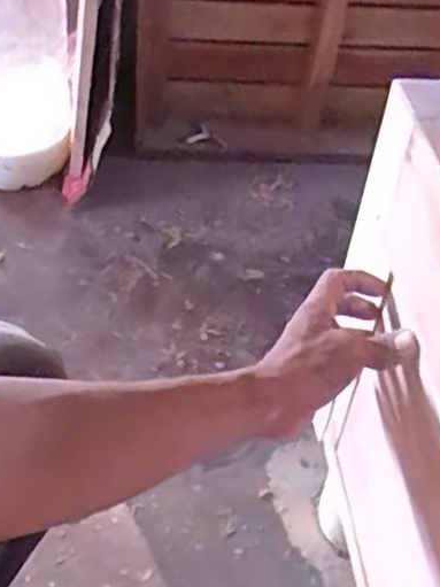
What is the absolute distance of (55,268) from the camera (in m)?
1.164

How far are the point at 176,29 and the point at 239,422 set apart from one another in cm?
96.1

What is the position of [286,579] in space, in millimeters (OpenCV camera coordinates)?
(71, 306, 863)

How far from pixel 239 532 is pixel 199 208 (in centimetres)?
56.8

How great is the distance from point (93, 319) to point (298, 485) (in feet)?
1.222

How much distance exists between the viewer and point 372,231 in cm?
64.8

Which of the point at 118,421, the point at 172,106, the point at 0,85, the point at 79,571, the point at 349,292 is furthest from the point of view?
the point at 172,106

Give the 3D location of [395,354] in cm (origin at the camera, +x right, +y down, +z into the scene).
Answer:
(12.8, 4.4, 57.5)

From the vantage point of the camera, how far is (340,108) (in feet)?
4.703

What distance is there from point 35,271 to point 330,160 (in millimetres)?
543

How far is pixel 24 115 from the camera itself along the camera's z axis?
4.146 ft

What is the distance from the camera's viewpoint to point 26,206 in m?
1.230

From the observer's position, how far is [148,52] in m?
1.288

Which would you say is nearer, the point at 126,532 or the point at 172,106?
the point at 126,532

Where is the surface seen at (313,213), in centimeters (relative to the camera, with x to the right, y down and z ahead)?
(15.5, -13.4, 129.9)

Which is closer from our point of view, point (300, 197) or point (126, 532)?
point (126, 532)

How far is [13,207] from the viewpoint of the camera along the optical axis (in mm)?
1226

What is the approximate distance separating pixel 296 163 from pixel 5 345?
926 mm

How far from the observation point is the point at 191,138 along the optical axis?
1374mm

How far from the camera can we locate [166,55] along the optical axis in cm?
131.9

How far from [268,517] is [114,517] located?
17.5cm

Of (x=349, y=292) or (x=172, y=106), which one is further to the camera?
(x=172, y=106)

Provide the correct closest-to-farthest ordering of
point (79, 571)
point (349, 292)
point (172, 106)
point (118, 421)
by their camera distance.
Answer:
1. point (118, 421)
2. point (349, 292)
3. point (79, 571)
4. point (172, 106)
